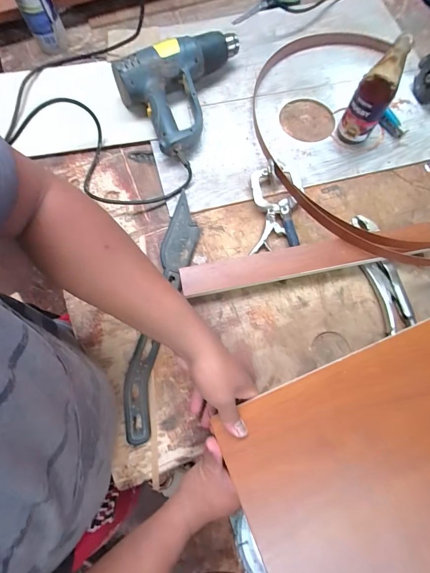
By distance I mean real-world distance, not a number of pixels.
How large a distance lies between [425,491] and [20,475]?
40.4cm

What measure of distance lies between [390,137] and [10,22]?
85.6 cm

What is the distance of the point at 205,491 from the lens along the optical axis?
346 millimetres

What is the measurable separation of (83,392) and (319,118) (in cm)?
63.9

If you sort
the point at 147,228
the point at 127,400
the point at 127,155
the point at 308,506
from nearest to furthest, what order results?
the point at 308,506, the point at 127,400, the point at 147,228, the point at 127,155

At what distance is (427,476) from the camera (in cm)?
33.3

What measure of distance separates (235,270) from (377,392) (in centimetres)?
25.0

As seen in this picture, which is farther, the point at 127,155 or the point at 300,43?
the point at 300,43

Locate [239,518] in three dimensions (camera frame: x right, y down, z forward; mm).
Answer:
(55, 516, 646)

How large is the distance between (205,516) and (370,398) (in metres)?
0.242

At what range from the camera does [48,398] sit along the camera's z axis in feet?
0.743

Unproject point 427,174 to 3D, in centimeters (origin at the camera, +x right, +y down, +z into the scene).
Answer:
(40.3, -21.3, 55.2)

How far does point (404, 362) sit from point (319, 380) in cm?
11.3

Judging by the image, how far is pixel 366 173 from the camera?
21.60 inches

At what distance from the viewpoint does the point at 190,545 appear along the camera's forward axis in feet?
3.588

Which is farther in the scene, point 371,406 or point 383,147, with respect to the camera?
point 383,147

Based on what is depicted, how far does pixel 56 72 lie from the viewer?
1.984 ft

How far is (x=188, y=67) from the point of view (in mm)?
560

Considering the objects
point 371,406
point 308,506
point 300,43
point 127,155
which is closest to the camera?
point 308,506

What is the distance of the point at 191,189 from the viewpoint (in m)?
0.530

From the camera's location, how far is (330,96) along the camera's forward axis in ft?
2.001

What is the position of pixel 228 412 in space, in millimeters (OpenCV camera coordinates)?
(15, 143, 331)

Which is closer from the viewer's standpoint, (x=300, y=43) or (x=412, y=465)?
(x=412, y=465)
